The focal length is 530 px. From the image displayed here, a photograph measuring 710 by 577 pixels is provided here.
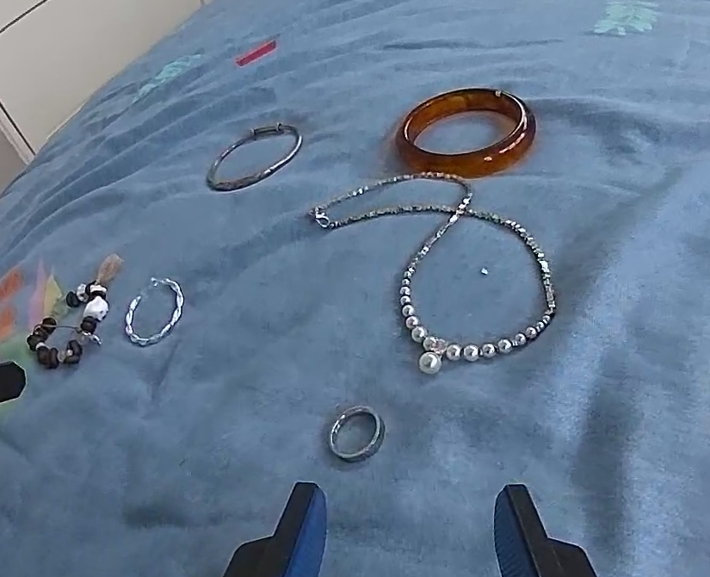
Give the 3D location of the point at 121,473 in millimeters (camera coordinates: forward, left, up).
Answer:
(217, 109, -81)

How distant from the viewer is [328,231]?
10.34 inches

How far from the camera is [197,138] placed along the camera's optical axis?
0.41 meters

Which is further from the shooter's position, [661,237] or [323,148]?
[323,148]

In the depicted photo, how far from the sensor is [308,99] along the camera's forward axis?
379 mm

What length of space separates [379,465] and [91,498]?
147mm

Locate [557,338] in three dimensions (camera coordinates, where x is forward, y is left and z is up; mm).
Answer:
(174, -70, -16)

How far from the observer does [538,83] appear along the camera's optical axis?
0.30m

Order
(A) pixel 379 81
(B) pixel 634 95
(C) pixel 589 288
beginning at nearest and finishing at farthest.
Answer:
(C) pixel 589 288
(B) pixel 634 95
(A) pixel 379 81

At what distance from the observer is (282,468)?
186 millimetres

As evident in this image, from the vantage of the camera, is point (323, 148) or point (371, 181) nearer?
point (371, 181)

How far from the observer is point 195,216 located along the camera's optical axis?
1.073 ft

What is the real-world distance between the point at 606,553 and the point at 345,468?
0.301 ft

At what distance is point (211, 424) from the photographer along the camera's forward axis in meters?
0.21

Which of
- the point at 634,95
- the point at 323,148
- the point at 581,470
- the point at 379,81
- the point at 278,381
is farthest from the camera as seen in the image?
the point at 379,81

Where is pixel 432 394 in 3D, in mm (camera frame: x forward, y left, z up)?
(181, -27, -37)

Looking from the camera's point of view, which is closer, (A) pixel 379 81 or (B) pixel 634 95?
(B) pixel 634 95

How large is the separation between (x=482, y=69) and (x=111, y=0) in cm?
126.9

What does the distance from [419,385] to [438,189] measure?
0.11 m

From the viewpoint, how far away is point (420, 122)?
298 millimetres

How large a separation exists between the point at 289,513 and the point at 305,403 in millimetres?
98

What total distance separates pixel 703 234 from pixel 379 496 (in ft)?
0.54

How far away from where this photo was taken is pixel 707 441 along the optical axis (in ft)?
0.43
